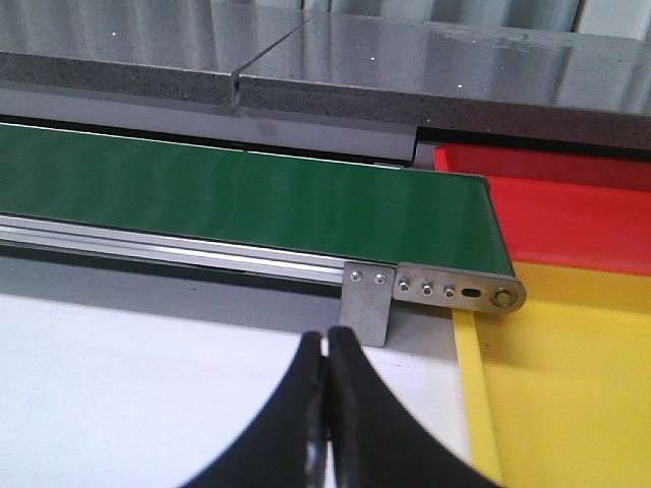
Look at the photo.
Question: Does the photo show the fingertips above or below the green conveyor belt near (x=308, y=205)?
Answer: below

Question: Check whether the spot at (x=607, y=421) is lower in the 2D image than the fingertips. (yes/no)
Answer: yes

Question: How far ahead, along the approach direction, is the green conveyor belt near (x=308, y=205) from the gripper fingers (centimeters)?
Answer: 26.2 cm

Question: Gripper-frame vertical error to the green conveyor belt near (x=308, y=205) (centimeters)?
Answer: 4.2 cm down

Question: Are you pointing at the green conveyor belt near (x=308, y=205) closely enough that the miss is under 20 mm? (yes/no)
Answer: no

